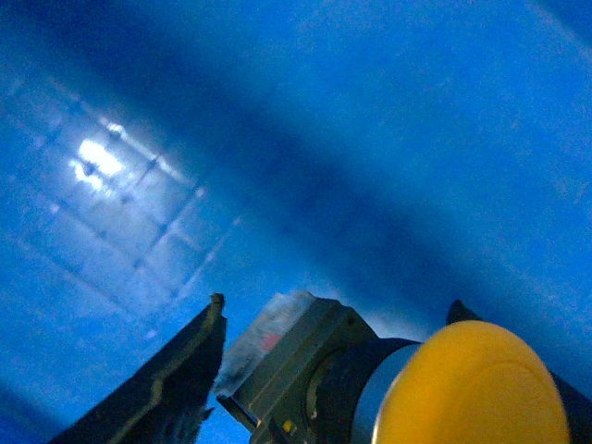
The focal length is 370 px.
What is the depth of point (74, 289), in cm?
17.0
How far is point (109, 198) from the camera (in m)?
0.171
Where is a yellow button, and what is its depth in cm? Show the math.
Pixel: (472, 389)
Edges: (392, 382), (554, 382)
Size in the image = 554 - 392 = 162 px
True size ~ 3.0 cm
Depth = focal length * true size / size in the image = 370 * 3.0 / 162 = 6.9 cm
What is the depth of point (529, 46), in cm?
17.9
